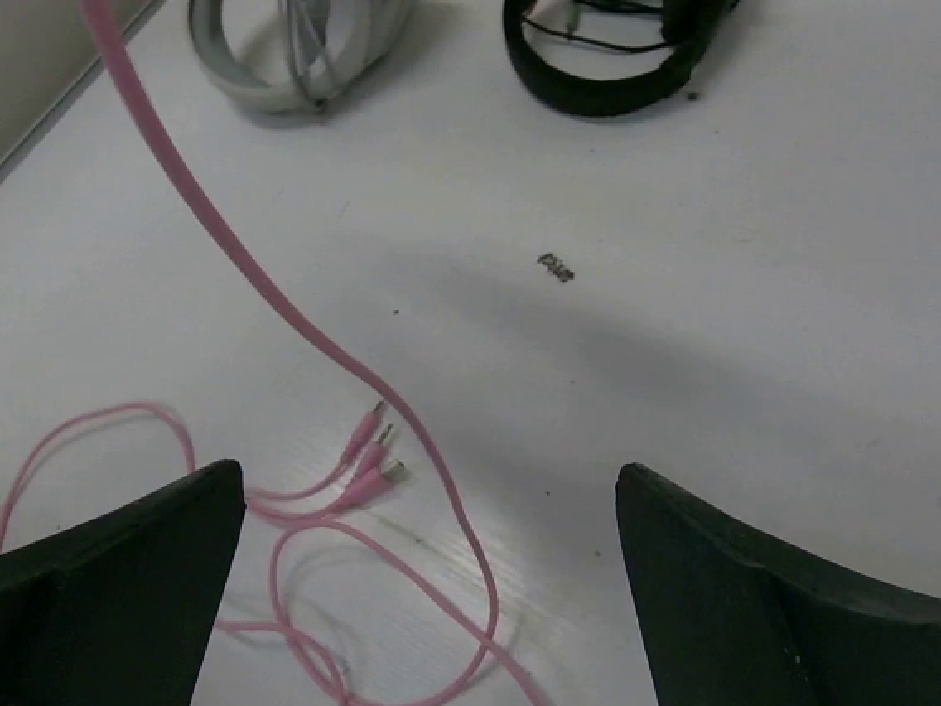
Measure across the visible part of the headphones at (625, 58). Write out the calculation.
True span ≈ 13.2 cm
Edge pixels: (511, 58), (699, 58)
Apparent span = 699 − 511 = 188 px
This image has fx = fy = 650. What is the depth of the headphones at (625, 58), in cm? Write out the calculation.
Depth = focal length × true span / apparent span = 650 × 13.2 / 188 = 45.6 cm
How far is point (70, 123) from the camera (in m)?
0.634
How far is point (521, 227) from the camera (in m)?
0.444
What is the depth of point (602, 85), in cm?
44.6
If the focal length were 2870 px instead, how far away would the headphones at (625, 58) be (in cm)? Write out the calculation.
Depth = focal length × true span / apparent span = 2870 × 13.2 / 188 = 201.5 cm
